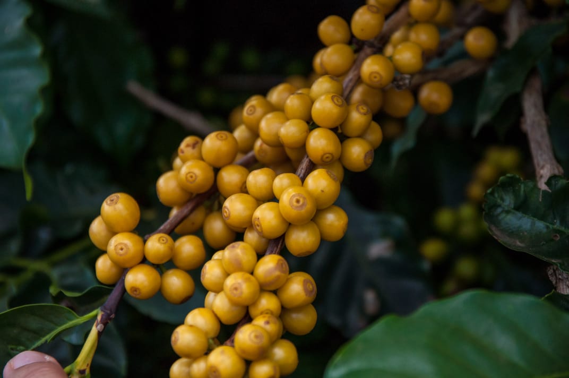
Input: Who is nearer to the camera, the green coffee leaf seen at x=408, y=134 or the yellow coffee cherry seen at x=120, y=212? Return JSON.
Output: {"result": "yellow coffee cherry"}
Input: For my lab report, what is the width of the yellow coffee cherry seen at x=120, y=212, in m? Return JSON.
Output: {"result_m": 0.013}
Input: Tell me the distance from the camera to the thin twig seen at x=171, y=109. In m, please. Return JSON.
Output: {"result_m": 0.389}
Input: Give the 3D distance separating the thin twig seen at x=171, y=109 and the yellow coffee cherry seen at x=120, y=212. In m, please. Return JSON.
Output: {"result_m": 0.153}
